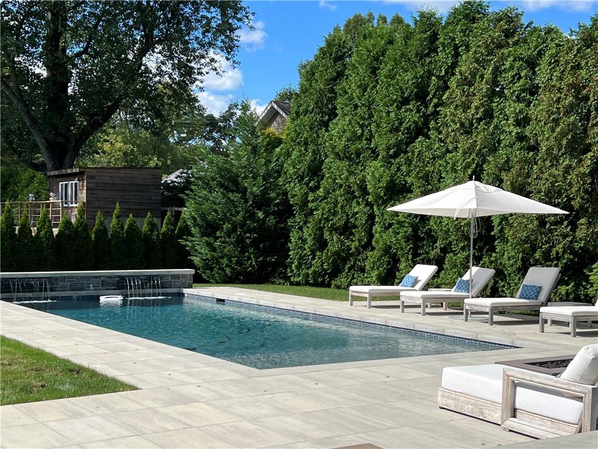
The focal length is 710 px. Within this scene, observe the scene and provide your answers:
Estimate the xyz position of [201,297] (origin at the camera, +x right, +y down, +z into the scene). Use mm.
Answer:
(-2592, 1938, 18828)

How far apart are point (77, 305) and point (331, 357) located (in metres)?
9.12

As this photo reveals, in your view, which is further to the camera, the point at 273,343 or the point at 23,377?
the point at 273,343

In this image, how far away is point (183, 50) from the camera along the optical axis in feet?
110

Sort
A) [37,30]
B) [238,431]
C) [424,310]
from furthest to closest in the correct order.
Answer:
[37,30], [424,310], [238,431]

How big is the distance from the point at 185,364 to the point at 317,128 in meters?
13.8

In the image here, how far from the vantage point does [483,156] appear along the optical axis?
15711 millimetres

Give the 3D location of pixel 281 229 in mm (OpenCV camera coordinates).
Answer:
(-535, 154, 21938)

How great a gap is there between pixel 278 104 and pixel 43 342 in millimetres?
32575

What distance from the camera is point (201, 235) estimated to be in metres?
22.3

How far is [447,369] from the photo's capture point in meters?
6.42

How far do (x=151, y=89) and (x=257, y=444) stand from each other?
100 ft

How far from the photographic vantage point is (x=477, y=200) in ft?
41.3

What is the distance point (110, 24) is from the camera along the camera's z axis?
30.5 meters

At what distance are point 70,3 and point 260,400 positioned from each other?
27.7 m

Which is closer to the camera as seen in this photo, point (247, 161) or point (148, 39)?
point (247, 161)

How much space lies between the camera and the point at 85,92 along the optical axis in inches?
1230

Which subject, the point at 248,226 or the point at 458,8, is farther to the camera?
the point at 248,226

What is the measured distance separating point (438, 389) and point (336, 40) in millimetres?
16005

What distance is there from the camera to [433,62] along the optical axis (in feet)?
56.9

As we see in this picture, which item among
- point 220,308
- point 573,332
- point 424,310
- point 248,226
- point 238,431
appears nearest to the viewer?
point 238,431

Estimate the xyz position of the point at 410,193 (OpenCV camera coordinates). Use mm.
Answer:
(2818, -787, 17797)

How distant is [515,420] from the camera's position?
5.71 metres
